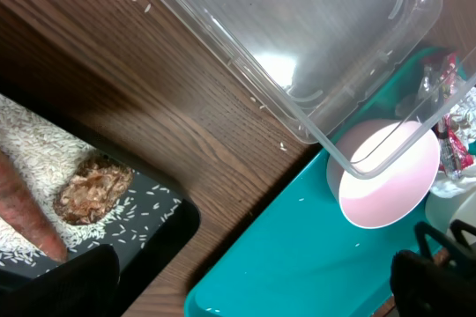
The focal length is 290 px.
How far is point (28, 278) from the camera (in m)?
0.255
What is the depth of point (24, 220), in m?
0.212
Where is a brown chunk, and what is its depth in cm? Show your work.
Position in the image: (100, 180)
Edge pixels: (73, 177), (113, 206)
Size in the image = √((113 - 73)² + (206 - 177)²) = 49 px
True size ≈ 3.6 cm
Distance from the camera = focal length × true size / size in the image = 290 × 3.6 / 49 = 21.3 cm
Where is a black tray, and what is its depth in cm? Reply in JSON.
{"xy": [144, 262], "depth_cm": 27.5}
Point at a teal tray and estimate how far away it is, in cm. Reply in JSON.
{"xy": [302, 268], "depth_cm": 37.1}
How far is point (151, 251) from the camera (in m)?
0.274
